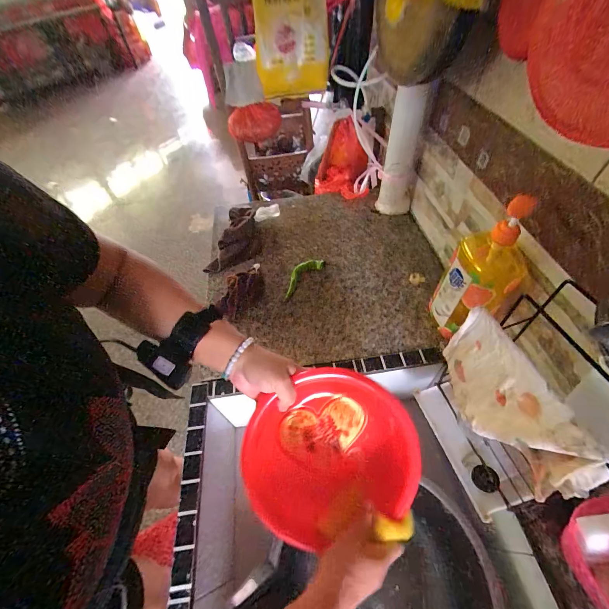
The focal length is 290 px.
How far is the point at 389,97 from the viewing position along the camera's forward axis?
0.85 metres

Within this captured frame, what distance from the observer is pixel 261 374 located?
1.204ft

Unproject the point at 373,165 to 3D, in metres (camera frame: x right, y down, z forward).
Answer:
(0.194, -0.390, 0.813)

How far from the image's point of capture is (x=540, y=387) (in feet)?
0.90

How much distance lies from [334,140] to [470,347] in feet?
2.80

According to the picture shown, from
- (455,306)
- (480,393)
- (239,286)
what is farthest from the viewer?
(239,286)

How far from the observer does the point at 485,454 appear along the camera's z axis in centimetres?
44.5

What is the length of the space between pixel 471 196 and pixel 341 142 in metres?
0.55

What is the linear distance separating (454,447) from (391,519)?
0.17m

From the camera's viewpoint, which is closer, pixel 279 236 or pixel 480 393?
pixel 480 393

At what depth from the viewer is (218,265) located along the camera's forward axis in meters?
0.77

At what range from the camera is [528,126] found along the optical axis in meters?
0.43

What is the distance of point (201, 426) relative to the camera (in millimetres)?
533

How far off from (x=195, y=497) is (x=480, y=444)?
459 mm

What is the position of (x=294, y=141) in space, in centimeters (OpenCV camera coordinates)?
(-4.9, -81.7, 144.9)

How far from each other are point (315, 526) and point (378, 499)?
0.299 feet

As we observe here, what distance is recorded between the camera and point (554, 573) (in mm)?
377

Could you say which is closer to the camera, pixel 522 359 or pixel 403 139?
pixel 522 359

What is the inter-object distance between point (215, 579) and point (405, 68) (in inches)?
40.21

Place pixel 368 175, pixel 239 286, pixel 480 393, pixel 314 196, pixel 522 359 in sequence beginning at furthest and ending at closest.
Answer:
pixel 314 196 → pixel 368 175 → pixel 239 286 → pixel 480 393 → pixel 522 359

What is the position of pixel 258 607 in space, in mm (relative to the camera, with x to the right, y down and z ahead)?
(-45, 301, 288)

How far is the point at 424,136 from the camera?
2.188ft

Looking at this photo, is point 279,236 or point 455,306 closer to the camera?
point 455,306
